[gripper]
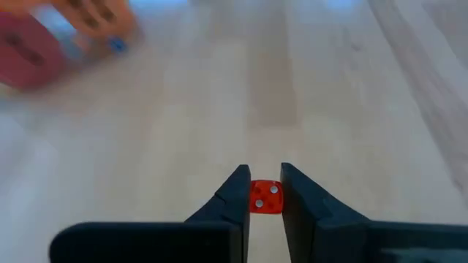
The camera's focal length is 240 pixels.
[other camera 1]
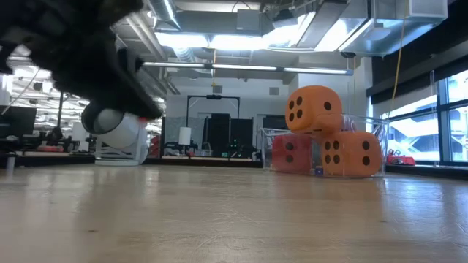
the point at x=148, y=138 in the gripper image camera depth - 24.4 centimeters.
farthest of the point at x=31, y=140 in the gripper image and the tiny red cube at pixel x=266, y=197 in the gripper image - The point at x=31, y=140 in the gripper image.
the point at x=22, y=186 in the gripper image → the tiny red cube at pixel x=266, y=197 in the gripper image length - 26.0 centimeters.
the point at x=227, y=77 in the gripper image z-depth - 27.8 centimeters.
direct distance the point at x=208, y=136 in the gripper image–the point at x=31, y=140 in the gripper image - 20.0 centimeters.
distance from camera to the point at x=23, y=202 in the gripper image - 21.9 centimeters.
